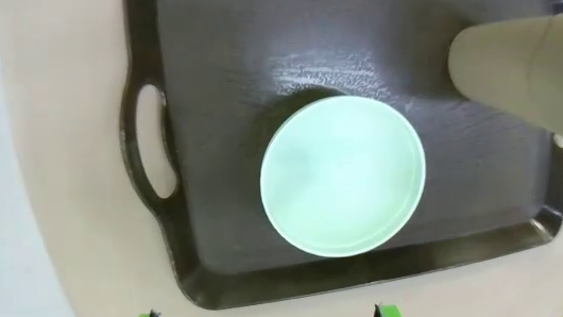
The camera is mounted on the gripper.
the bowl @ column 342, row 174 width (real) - 11.6 centimetres
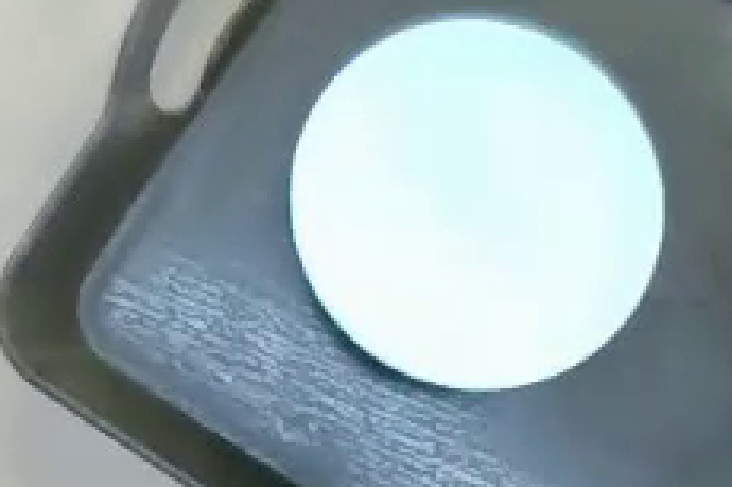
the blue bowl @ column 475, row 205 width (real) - 11.3 centimetres
